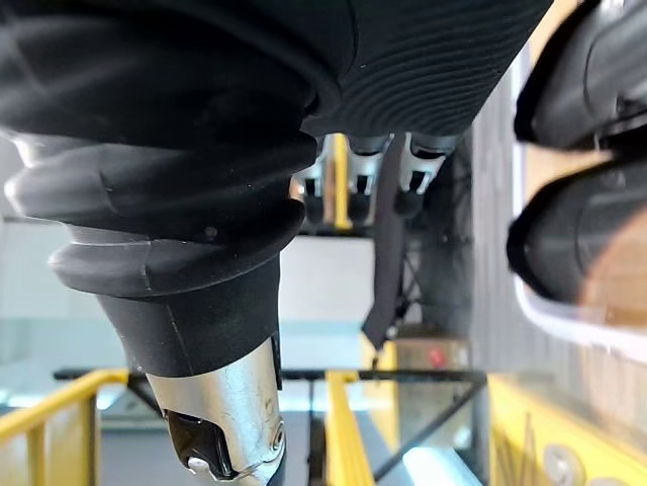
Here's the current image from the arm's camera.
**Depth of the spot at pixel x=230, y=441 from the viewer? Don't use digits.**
eighty-four millimetres

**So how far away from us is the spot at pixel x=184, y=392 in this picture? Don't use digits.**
seventy-five millimetres

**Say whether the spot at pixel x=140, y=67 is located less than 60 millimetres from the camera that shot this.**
yes

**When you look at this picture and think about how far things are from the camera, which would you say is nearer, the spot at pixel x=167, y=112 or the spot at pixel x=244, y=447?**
the spot at pixel x=167, y=112

